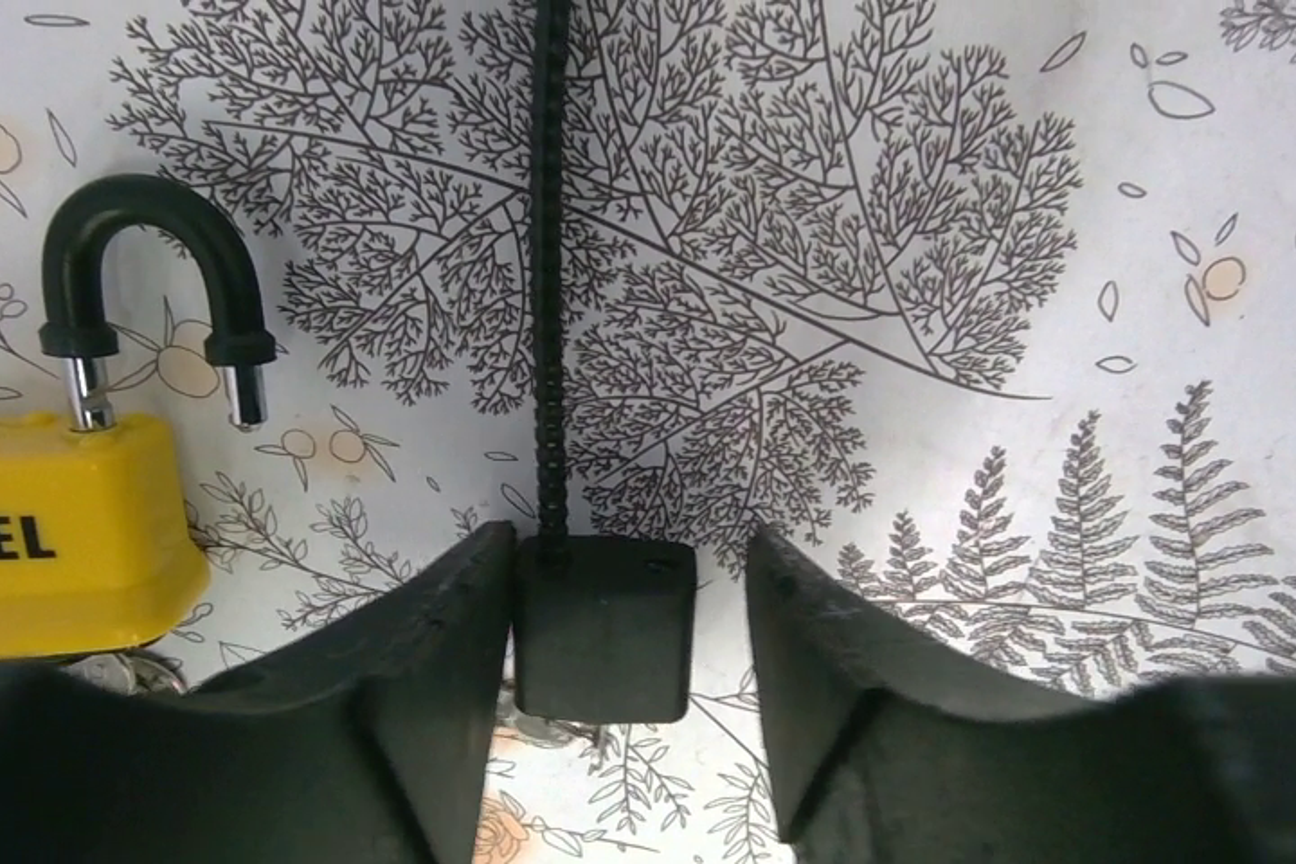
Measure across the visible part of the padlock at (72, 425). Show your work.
Actual size: about 7.3 cm
Edges: (72, 195), (72, 656)
Apparent size = 656 - 195 = 461 px
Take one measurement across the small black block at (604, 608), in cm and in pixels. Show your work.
Actual size: about 3.5 cm
Edges: (604, 537), (604, 724)
Apparent size = 724 - 537 = 187 px
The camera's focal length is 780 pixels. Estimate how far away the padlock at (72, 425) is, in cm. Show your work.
Depth = focal length * actual size / apparent size = 780 * 7.3 / 461 = 12.4 cm
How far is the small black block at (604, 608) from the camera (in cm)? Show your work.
Depth = focal length * actual size / apparent size = 780 * 3.5 / 187 = 14.6 cm
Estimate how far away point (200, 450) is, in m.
0.143
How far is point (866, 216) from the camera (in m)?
0.128
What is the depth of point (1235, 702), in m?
0.033
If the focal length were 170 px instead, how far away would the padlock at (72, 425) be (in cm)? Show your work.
Depth = focal length * actual size / apparent size = 170 * 7.3 / 461 = 2.7 cm
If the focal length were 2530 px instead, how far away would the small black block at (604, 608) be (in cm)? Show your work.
Depth = focal length * actual size / apparent size = 2530 * 3.5 / 187 = 47.4 cm
